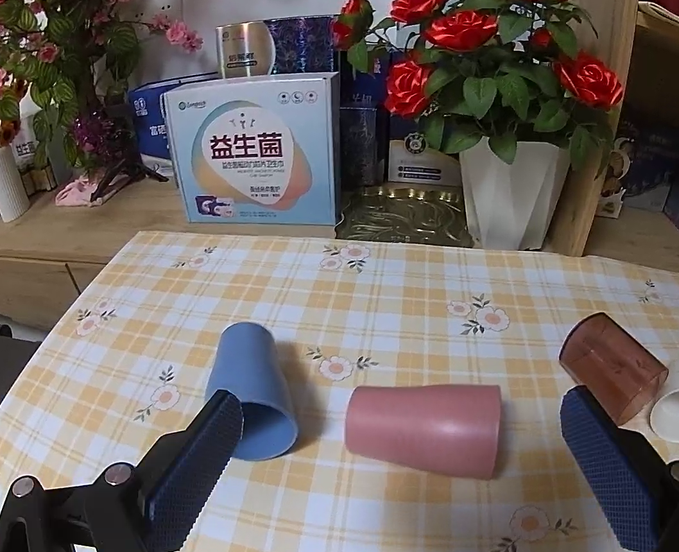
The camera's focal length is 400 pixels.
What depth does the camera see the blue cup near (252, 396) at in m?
0.257
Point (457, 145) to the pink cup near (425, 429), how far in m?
0.323
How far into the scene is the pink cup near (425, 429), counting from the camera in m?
0.242
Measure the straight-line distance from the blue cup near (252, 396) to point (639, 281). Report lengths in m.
0.519
